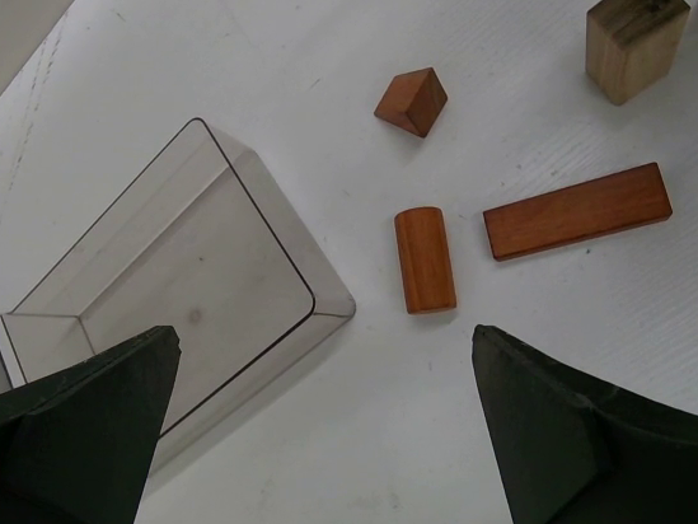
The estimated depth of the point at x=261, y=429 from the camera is 34 cm.
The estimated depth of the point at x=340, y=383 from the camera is 32 cm.
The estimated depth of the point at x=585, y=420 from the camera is 8 cm.
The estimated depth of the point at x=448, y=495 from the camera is 29 cm.
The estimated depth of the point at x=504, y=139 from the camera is 30 cm.
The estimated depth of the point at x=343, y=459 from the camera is 32 cm.
